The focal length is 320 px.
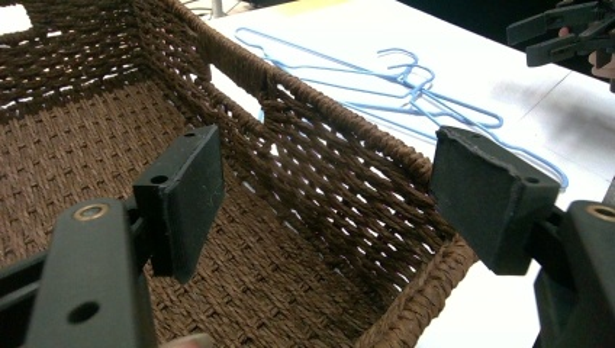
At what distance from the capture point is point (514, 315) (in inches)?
8.44

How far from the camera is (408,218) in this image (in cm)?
15.6

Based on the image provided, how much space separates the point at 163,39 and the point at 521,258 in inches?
12.60

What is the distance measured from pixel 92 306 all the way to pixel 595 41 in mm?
463

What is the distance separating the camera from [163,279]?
0.205 meters

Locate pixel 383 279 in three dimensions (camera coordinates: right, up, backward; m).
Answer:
(0.048, -0.065, -0.193)

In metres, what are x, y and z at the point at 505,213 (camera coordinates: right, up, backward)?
(0.049, -0.010, -0.076)

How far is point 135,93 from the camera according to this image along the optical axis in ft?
1.106

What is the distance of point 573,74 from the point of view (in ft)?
1.606

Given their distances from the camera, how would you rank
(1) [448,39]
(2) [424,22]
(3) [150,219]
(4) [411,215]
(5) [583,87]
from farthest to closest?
(2) [424,22]
(1) [448,39]
(5) [583,87]
(4) [411,215]
(3) [150,219]

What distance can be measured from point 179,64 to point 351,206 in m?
0.210

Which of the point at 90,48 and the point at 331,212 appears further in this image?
the point at 90,48

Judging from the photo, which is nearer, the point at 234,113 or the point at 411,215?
the point at 411,215

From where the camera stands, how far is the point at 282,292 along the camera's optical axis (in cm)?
20.7

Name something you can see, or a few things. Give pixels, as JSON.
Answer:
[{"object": "hangers", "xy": [392, 80]}]

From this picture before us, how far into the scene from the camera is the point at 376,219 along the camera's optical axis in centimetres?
17.4

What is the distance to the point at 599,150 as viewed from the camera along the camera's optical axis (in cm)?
36.4

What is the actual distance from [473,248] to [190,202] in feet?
0.260
